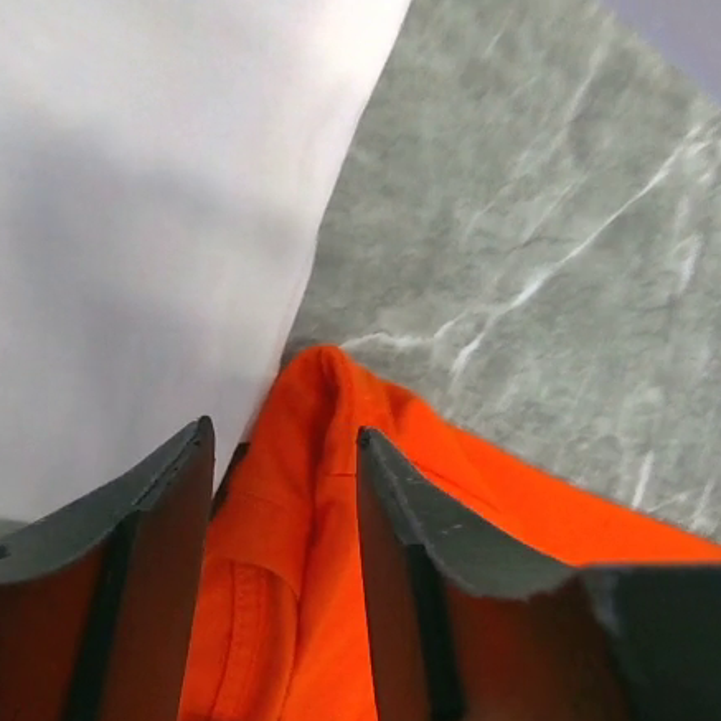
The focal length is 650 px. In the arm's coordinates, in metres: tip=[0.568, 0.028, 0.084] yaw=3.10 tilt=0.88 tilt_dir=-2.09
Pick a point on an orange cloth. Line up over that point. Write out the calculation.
Orange cloth: at (281, 652)
Where the gripper would land: (211, 405)
Gap right in the picture ≈ 0.029 m
Gap up in the picture ≈ -0.092 m
Picture right, in the arm's axes = (cos(yaw), sin(yaw)) = (cos(3.10), sin(3.10)) = (-0.999, 0.042)
Picture up, in the arm's axes = (-sin(yaw), cos(yaw)) = (-0.042, -0.999)
Move = gap right × picture right + gap up × picture up = 0.029 × (-0.999, 0.042) + (-0.092) × (-0.042, -0.999) = (-0.025, 0.093) m
Target = tip + move = (0.568, 0.028) + (-0.025, 0.093) = (0.543, 0.121) m
Distance to move = √((-0.025)² + 0.093²) = 0.096 m
Lined up to begin with (within 0.02 m)? 0.096 ≥ 0.02, so no
